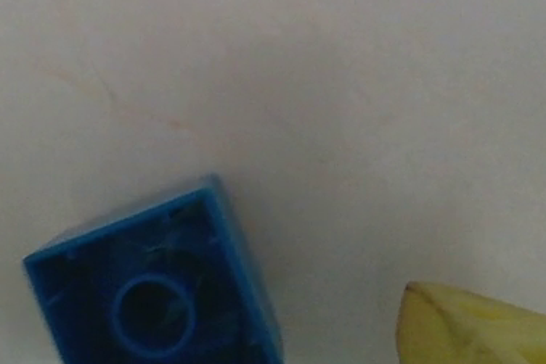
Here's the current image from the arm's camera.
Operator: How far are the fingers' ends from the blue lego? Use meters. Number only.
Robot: 0.007
